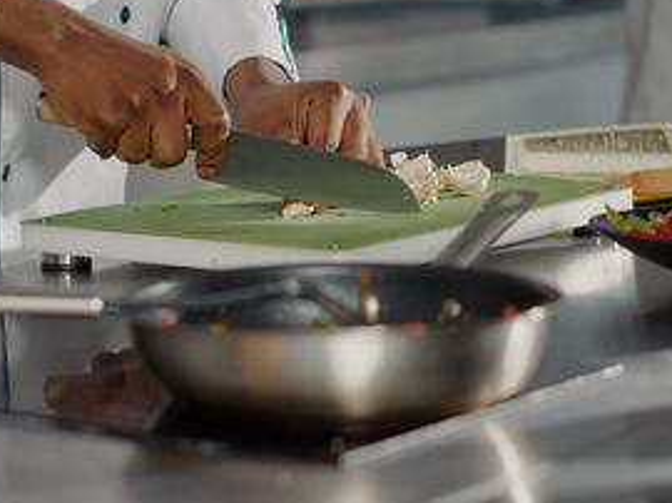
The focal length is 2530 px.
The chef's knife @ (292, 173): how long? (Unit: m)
0.29
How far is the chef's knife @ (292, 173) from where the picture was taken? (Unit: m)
1.90
